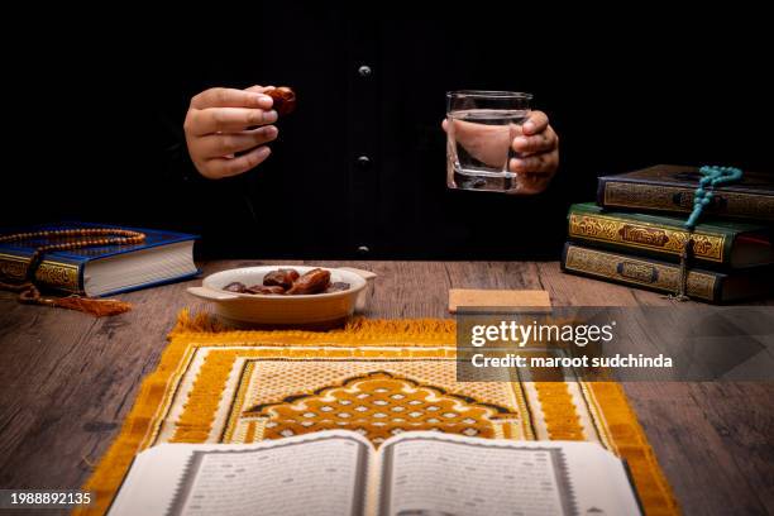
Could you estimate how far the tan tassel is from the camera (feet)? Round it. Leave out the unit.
4
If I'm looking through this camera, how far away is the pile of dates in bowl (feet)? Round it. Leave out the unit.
4
